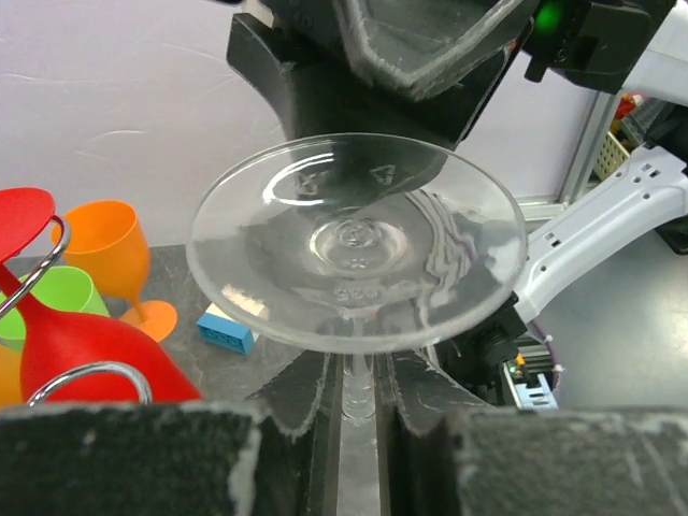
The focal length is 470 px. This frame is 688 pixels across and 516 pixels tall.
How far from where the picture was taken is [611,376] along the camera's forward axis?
1.720 ft

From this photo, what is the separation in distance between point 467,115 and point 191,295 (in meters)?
0.542

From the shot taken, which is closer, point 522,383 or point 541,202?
point 522,383

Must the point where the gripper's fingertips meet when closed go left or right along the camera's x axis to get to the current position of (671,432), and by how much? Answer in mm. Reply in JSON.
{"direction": "right", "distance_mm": 17}

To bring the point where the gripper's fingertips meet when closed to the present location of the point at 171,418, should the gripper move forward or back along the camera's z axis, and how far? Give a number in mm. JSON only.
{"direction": "back", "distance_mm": 115}

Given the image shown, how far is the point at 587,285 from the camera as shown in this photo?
0.626 m

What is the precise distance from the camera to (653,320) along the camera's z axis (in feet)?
1.896

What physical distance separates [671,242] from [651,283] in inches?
3.79

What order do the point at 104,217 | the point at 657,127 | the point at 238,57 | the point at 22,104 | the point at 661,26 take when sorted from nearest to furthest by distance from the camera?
1. the point at 238,57
2. the point at 661,26
3. the point at 657,127
4. the point at 104,217
5. the point at 22,104

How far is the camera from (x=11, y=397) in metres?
0.292

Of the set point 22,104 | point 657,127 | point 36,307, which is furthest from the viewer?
point 22,104

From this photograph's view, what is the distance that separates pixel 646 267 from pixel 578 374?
0.238m

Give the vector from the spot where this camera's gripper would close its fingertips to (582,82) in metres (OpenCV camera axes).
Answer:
(0.129, -0.119, 0.107)

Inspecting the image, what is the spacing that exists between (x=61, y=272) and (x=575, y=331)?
1.887 feet

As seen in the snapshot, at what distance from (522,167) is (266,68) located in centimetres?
63.6

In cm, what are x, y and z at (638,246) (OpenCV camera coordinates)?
(44.7, -1.7, 67.7)

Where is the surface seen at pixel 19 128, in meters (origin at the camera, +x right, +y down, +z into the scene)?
(-0.411, -0.165, 0.609)

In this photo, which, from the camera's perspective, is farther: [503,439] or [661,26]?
[661,26]

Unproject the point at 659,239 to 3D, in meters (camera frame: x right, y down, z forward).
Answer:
(0.489, -0.029, 0.688)

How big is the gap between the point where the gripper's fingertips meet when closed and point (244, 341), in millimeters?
428

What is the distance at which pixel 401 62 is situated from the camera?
0.090 metres

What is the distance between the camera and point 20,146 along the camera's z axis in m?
0.626

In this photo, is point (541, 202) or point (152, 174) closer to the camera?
point (152, 174)

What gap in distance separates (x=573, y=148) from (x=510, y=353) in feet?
1.366

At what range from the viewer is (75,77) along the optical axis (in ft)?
1.874

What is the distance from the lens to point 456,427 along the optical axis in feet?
0.106

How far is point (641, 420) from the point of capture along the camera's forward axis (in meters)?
0.032
